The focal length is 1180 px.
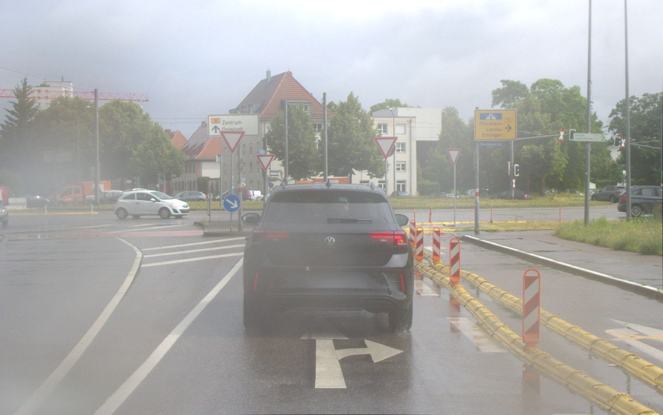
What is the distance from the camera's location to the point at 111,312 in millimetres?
14592

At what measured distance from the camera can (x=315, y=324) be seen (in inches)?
455

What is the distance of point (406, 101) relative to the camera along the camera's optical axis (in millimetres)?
42335

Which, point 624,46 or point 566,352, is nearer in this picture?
point 566,352

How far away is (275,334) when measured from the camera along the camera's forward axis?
459 inches

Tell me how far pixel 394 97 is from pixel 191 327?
30555 mm

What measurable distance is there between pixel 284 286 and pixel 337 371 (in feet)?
6.36

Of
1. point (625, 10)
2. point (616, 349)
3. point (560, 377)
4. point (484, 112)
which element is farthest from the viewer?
point (484, 112)

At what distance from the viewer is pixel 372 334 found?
1178 centimetres

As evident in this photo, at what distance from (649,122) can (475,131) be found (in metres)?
23.4

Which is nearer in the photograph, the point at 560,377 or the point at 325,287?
the point at 560,377

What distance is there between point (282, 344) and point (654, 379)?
3.77 meters

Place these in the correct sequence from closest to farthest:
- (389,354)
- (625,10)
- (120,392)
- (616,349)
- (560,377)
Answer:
(120,392), (560,377), (616,349), (389,354), (625,10)

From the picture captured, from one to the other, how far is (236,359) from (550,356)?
119 inches

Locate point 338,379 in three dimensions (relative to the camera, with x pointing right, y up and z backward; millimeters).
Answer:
(74, -1400, -9466)

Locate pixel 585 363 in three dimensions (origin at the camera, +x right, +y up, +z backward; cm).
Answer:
(224, -139, -1034)

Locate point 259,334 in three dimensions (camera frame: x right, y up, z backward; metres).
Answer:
(-0.69, -1.29, -11.69)

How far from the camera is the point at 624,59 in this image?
1889 cm

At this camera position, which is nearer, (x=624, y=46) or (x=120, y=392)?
(x=120, y=392)

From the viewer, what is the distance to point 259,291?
11741 mm

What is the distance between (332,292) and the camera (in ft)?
37.9

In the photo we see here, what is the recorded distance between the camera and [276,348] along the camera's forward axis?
1156 cm

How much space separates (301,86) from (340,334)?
101ft
